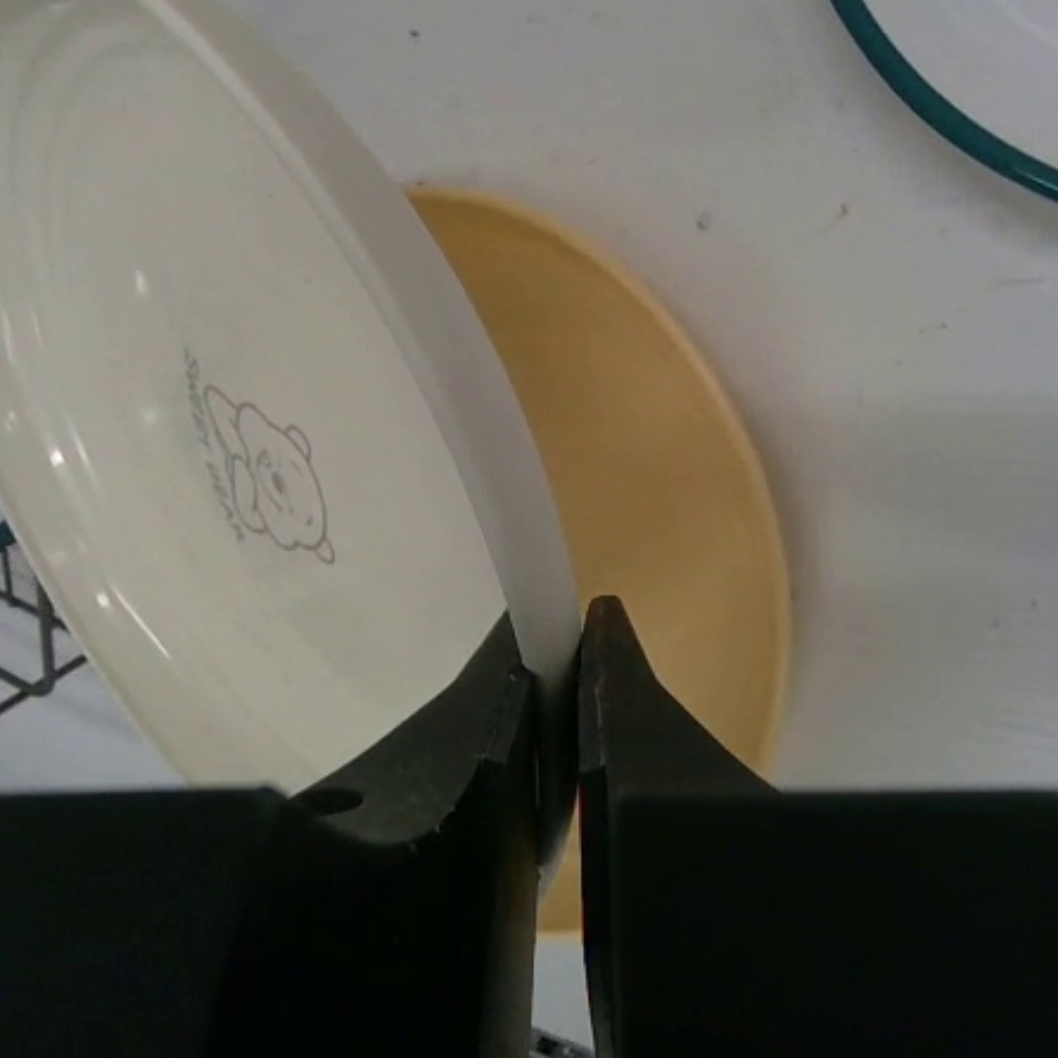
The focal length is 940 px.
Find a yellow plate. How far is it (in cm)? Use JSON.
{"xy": [653, 466], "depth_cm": 22.8}
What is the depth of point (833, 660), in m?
0.217
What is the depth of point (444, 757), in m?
0.084
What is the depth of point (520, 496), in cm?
11.5
